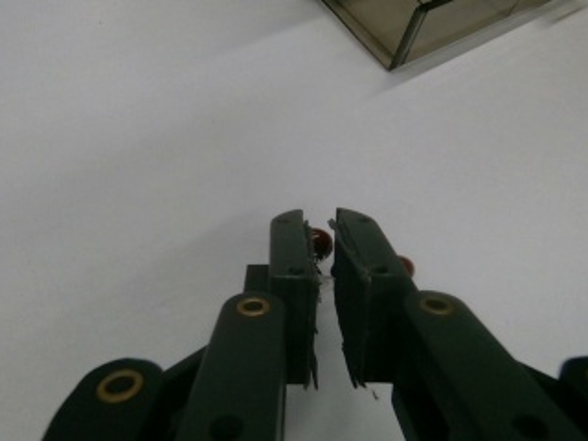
the surface at [302, 322]-to-surface at [289, 390] depth gap - 3.3 centimeters.
distance camera to the surface at [403, 247] - 13.6 centimeters.
closer: the surface at [423, 78] or the surface at [565, 300] - The surface at [565, 300].
dist the surface at [403, 247] to the surface at [173, 239] - 7.6 centimeters.
